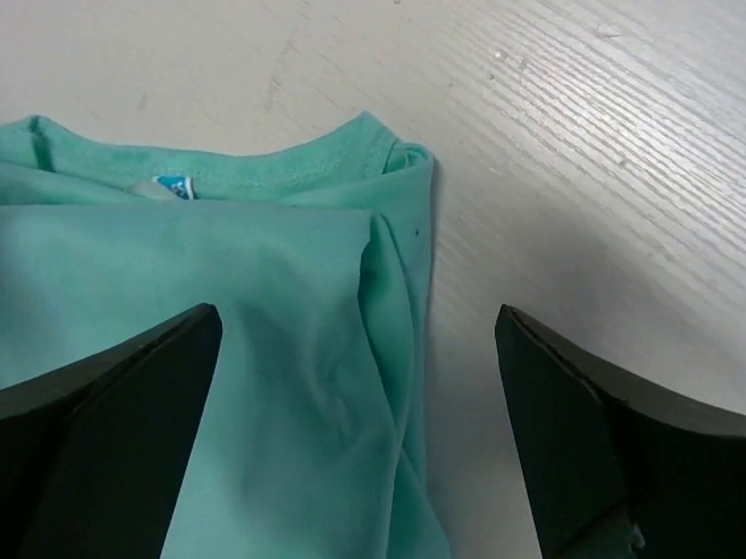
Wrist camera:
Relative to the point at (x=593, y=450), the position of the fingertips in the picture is higher.
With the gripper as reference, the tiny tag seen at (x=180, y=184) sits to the left.
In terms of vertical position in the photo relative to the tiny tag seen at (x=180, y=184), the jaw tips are further down.
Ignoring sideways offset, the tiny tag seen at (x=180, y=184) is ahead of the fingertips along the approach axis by 78 mm.
